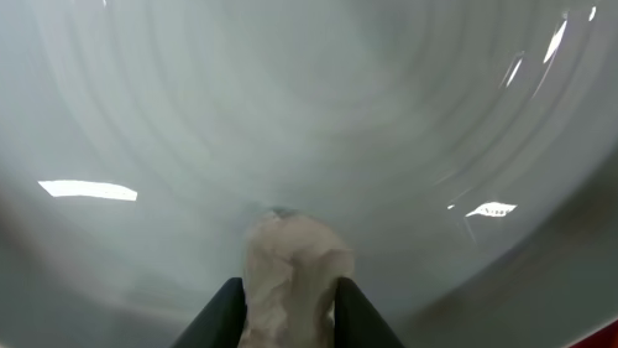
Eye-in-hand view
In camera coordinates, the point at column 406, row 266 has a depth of 11.0 centimetres.
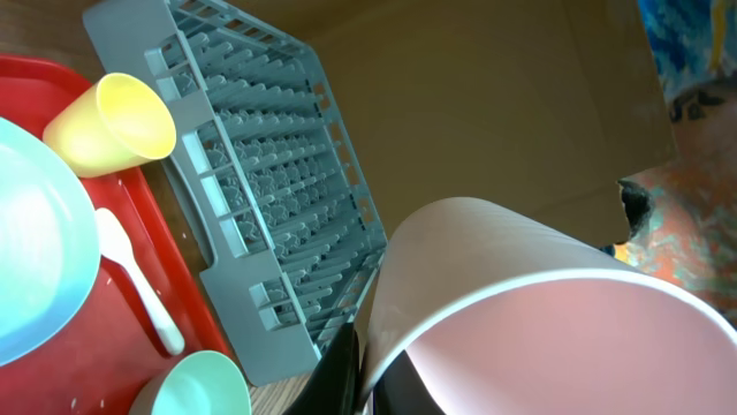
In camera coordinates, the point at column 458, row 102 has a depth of 95.5 centimetres.
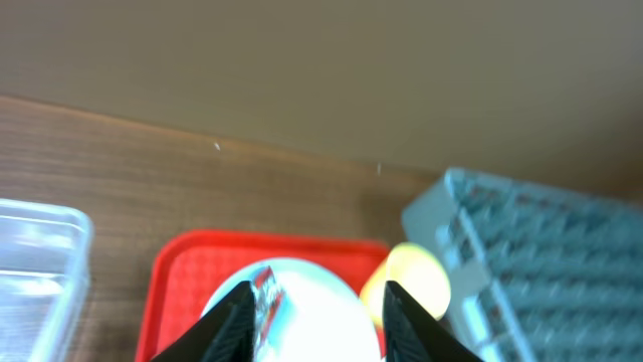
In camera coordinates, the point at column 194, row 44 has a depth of 36.8 centimetres.
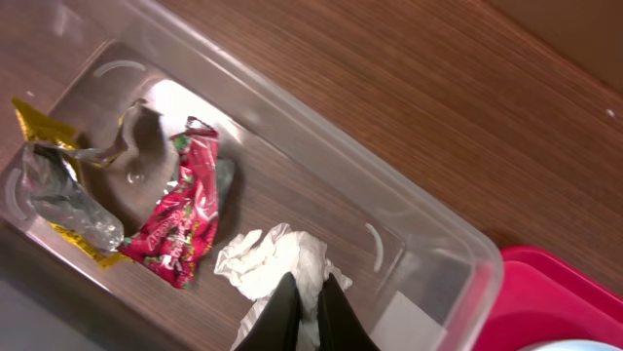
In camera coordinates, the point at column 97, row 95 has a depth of 25.0 centimetres.
